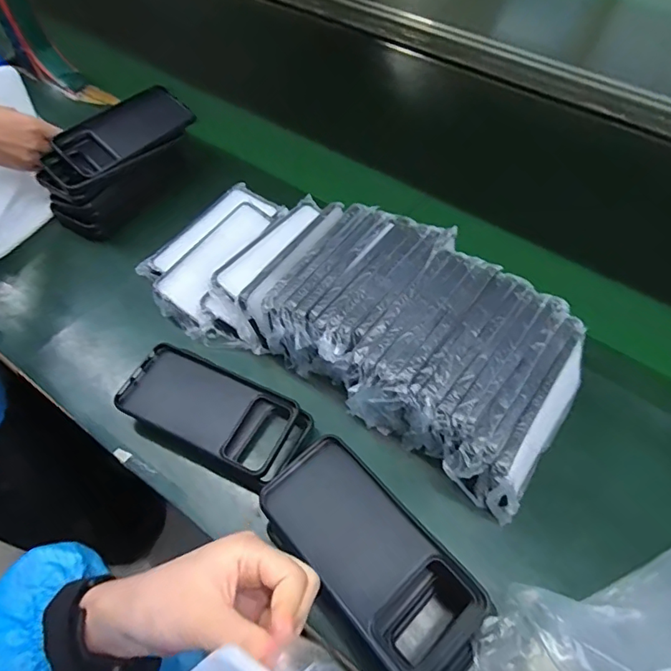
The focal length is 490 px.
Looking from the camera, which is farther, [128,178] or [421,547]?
[128,178]

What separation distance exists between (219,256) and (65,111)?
459 mm

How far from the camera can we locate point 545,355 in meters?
0.43

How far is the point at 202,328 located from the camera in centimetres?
53.0

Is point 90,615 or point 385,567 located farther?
point 385,567

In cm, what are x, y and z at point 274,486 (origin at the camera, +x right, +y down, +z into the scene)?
(-4.7, 11.8, 38.6)

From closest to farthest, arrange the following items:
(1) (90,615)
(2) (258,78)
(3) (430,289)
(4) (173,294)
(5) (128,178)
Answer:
1. (1) (90,615)
2. (3) (430,289)
3. (4) (173,294)
4. (5) (128,178)
5. (2) (258,78)

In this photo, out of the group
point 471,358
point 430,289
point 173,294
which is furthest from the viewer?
point 173,294

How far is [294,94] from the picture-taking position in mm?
1151

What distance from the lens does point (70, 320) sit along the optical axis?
570 millimetres

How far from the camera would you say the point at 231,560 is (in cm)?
28.7

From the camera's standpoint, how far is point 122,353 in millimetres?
529

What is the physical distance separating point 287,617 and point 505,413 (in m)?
0.23

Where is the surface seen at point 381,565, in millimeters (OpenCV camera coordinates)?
(33, 164, 352)

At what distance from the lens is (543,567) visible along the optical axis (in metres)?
0.41

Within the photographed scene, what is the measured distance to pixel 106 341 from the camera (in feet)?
1.79

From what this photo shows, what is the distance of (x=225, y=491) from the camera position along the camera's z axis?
45.9 centimetres

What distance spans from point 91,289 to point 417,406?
16.39 inches

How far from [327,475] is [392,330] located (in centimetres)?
14.1

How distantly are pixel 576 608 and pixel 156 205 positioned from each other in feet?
1.95

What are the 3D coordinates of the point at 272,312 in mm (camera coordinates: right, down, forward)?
(-59, -21, 464)

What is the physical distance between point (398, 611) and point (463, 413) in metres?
0.16

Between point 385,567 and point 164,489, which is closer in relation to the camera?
point 385,567
